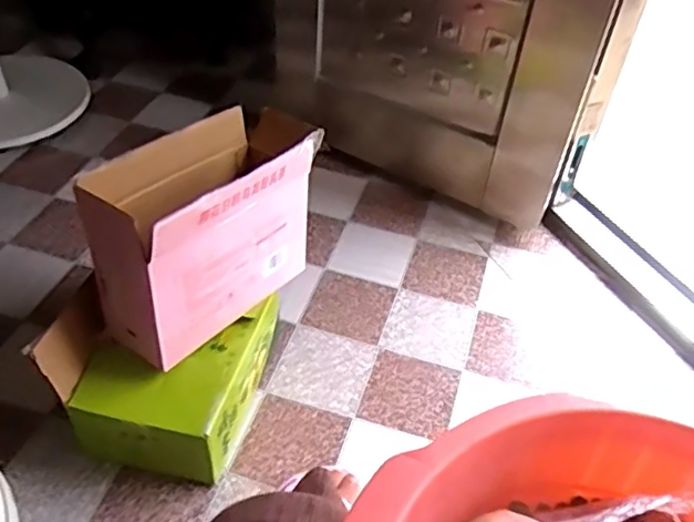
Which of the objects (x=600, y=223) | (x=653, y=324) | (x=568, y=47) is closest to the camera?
(x=568, y=47)

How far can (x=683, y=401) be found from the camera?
1.040 meters

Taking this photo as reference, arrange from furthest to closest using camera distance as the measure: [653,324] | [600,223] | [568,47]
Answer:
[600,223], [653,324], [568,47]

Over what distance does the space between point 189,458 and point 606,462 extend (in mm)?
535

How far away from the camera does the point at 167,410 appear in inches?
32.82

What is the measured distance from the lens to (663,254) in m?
1.241

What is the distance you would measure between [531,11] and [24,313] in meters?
0.927

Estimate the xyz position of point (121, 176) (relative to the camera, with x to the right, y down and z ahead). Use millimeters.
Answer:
(-273, -102, 819)

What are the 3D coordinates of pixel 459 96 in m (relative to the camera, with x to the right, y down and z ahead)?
(0.199, -0.289, 1.178)

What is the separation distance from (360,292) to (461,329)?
0.602 ft

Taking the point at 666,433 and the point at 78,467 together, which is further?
the point at 78,467

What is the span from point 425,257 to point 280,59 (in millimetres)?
502

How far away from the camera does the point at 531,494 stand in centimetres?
52.9

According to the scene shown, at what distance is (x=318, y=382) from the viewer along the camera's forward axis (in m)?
1.035

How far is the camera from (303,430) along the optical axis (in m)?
0.974

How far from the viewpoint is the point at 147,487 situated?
901 mm

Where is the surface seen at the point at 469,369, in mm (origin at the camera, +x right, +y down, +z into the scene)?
(196, 173, 1075)

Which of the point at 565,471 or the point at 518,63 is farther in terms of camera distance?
the point at 518,63

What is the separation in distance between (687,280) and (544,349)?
0.333 metres

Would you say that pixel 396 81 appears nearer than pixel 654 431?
No

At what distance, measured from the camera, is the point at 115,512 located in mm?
875

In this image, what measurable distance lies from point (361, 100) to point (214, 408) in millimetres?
722

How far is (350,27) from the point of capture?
1.222 metres
